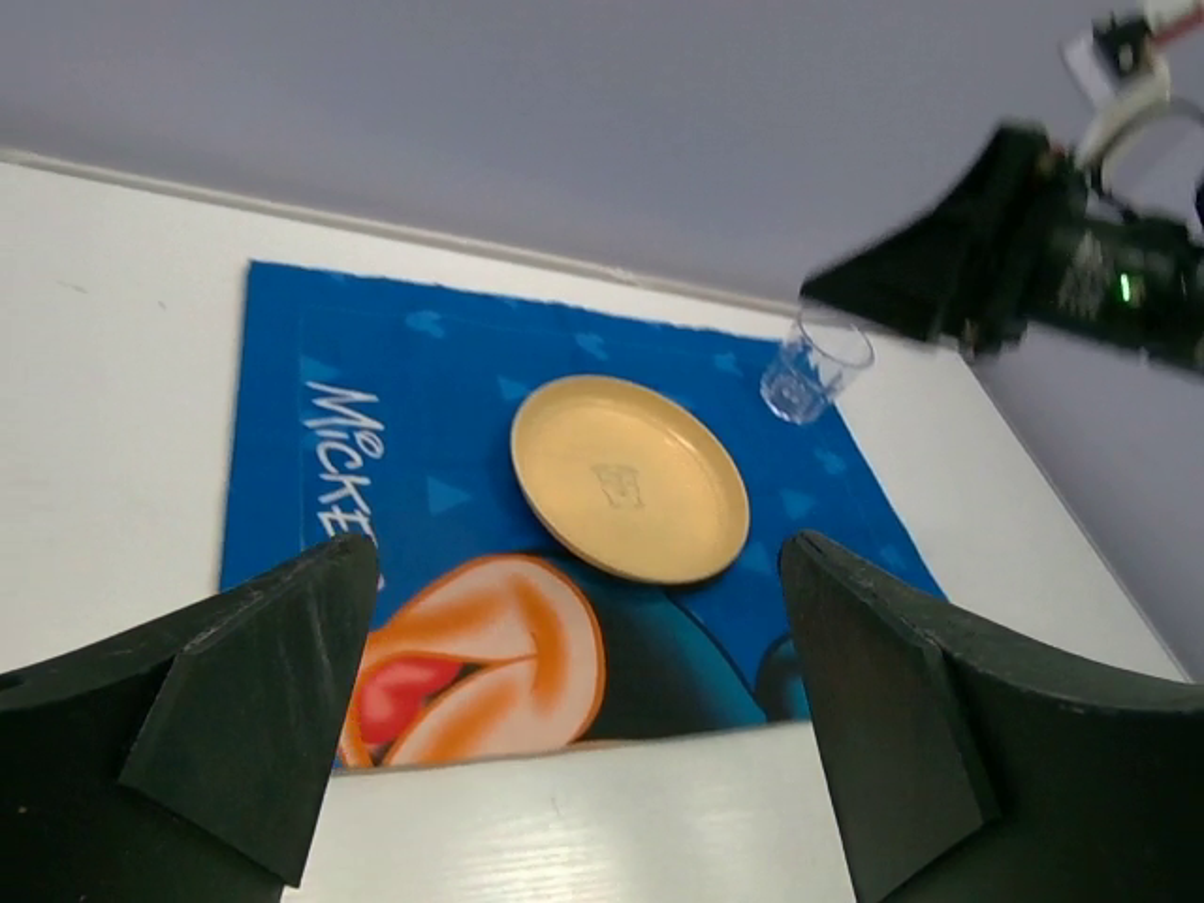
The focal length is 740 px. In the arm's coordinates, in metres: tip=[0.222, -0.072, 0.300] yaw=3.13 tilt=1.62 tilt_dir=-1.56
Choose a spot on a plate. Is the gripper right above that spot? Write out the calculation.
Plate: pixel (629, 480)
Going straight down, the gripper lands at: (378, 881)
Gap right in the picture ≈ 0.138 m
Gap up in the picture ≈ 0.298 m
Picture right, in the arm's axes = (cos(yaw), sin(yaw)) = (cos(3.13), sin(3.13)) = (-1.000, 0.012)
Picture up, in the arm's axes = (-sin(yaw), cos(yaw)) = (-0.012, -1.000)
Move = gap right × picture right + gap up × picture up = 0.138 × (-1.000, 0.012) + 0.298 × (-0.012, -1.000) = (-0.142, -0.296) m
Goal = tip + move = (0.222, -0.072) + (-0.142, -0.296) = (0.080, -0.368) m
Distance to move = √((-0.142)² + (-0.296)²) = 0.328 m
Lined up (within 0.02 m)? 0.328 ≥ 0.02, so no
